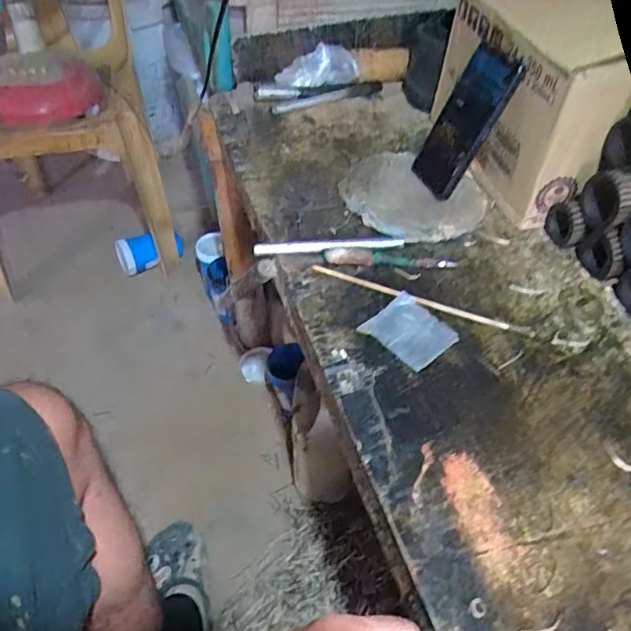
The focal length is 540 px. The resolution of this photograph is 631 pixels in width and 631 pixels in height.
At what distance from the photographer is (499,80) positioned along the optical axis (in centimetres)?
56.9

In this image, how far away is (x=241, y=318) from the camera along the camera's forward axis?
1108mm

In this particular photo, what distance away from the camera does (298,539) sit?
2.902 ft

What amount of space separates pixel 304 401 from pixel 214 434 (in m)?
0.262

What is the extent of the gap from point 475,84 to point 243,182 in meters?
0.296

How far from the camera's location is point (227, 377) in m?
1.103

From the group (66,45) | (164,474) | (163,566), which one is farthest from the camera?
(66,45)

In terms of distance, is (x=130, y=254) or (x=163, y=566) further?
(x=130, y=254)

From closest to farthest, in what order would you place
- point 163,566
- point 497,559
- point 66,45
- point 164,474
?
point 497,559, point 163,566, point 164,474, point 66,45

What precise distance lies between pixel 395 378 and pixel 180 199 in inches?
45.70

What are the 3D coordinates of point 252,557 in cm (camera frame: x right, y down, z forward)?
(-10.2, 39.1, 86.7)

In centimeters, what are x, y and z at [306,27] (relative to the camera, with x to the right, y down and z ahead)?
(-1.4, -44.2, 82.2)

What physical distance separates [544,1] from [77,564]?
734mm

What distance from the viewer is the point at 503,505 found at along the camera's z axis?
0.398 meters

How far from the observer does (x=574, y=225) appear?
1.915ft

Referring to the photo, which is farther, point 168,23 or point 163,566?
point 168,23

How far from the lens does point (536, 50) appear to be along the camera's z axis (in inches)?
20.96

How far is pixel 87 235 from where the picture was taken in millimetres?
1553

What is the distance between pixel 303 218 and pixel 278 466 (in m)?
0.530

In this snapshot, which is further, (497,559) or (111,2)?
(111,2)

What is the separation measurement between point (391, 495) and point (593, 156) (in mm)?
419

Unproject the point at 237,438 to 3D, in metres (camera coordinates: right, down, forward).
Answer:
(-0.148, 0.235, 1.018)

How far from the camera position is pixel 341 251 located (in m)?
0.565
